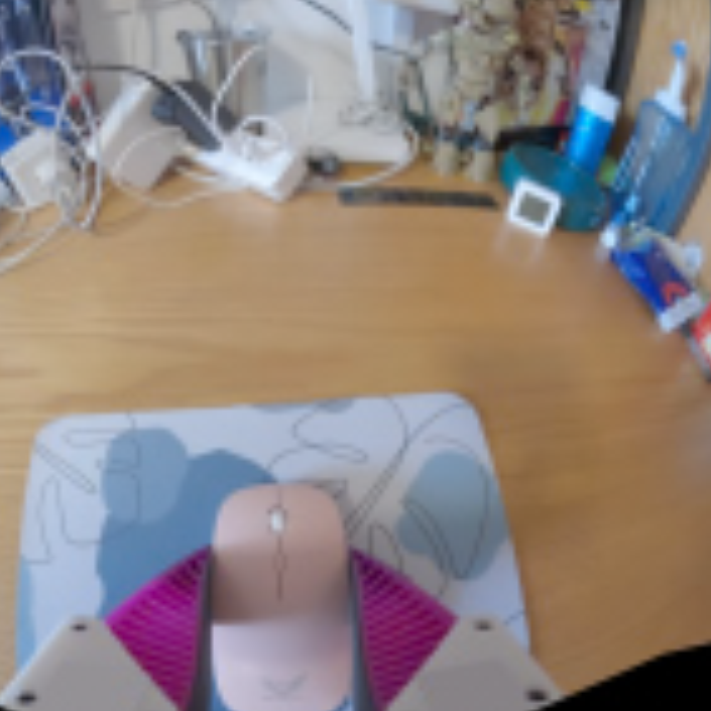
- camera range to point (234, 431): 232 mm
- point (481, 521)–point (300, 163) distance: 298 mm
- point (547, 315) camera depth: 320 mm
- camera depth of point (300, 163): 343 mm
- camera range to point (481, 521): 218 mm
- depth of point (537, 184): 382 mm
